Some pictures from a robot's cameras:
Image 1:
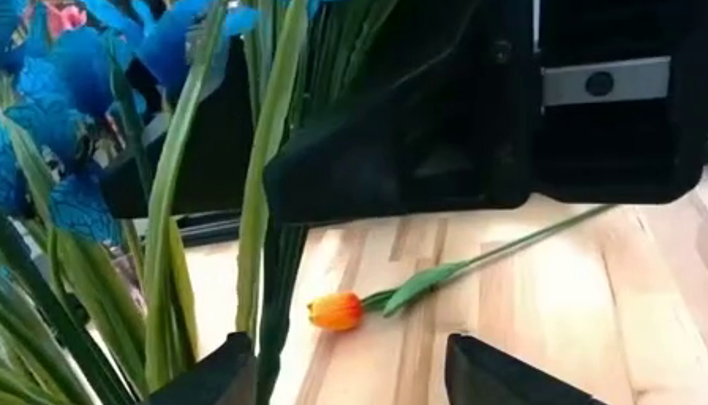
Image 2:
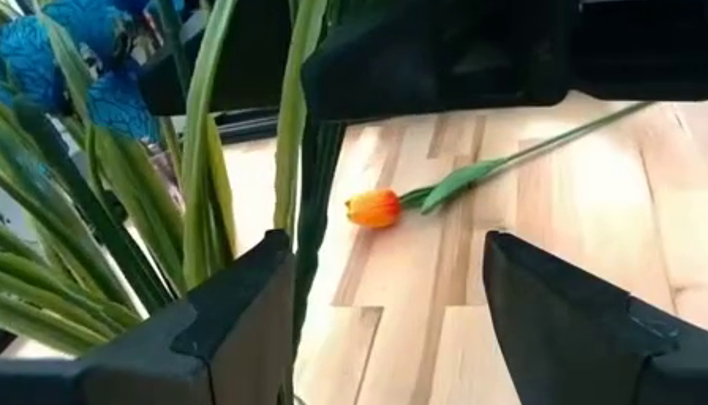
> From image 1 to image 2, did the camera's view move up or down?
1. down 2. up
1.
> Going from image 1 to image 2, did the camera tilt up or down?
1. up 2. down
2.
